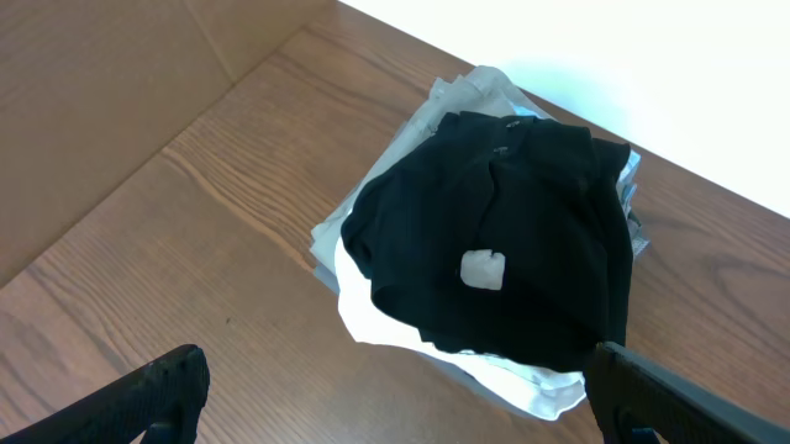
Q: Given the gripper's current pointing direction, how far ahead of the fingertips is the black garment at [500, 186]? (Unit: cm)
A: 19.8 centimetres
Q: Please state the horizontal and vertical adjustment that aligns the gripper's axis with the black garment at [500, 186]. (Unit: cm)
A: right 7.4 centimetres; down 3.1 centimetres
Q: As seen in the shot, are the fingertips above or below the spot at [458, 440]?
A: above
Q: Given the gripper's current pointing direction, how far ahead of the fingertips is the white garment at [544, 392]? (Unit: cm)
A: 14.4 centimetres
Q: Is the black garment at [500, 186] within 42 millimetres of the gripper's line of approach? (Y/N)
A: N
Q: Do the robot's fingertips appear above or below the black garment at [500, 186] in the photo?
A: below
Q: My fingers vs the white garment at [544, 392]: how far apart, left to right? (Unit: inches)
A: right 4.4 inches
